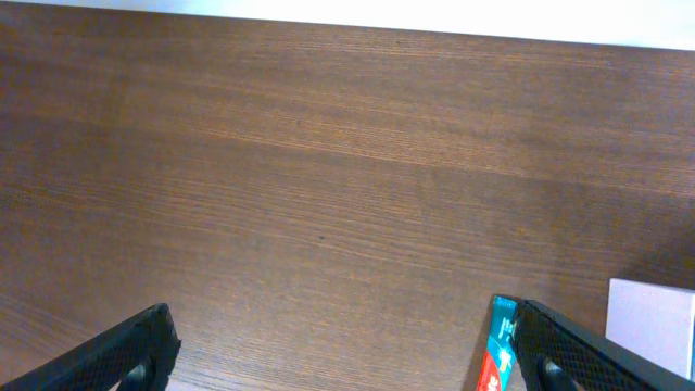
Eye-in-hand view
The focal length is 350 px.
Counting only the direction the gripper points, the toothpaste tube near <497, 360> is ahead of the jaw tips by 0.15 m.
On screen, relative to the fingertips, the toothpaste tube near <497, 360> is lower.
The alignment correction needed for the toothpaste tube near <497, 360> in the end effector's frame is 0.14 m to the right and 0.21 m down.
